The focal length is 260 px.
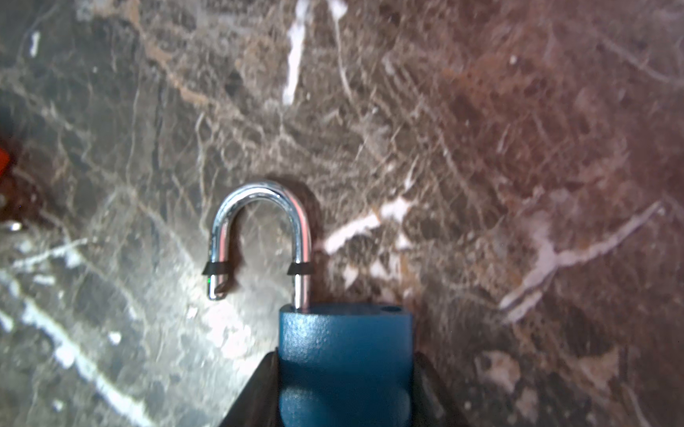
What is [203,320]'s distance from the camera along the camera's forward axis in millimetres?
101

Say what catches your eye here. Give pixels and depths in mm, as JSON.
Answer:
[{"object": "blue padlock", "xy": [345, 331], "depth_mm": 83}]

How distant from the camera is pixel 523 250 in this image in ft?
0.325

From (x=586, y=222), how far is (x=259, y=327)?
0.421ft

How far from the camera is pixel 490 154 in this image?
0.101 m

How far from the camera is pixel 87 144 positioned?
10.7cm

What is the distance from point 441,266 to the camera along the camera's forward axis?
3.92 inches

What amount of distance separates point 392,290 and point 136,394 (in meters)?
0.104

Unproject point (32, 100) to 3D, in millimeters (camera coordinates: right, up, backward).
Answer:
(-126, 43, -108)

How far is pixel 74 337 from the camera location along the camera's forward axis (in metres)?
0.102

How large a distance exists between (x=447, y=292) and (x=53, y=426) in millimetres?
157

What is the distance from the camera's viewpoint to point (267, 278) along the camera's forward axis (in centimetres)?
10.1

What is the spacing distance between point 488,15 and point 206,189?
128 millimetres

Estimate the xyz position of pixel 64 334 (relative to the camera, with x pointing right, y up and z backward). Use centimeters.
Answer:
(-10.8, -4.4, -10.2)

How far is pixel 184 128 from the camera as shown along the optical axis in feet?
0.347
